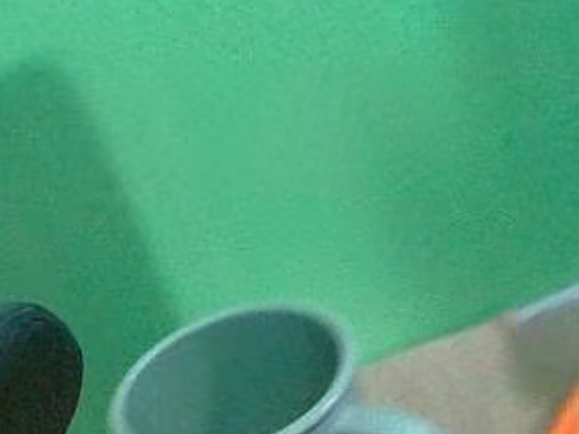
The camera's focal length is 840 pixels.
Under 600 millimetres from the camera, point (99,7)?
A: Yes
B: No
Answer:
A
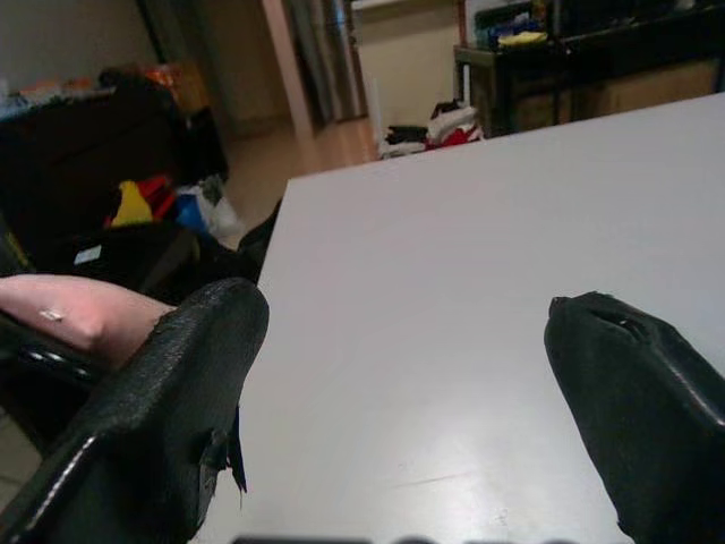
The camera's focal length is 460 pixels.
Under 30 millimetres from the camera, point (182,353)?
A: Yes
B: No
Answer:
B
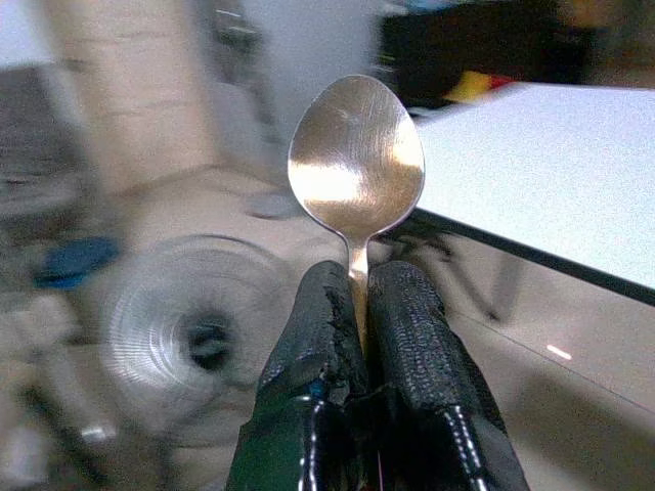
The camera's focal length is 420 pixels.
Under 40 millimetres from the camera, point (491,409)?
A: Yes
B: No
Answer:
B
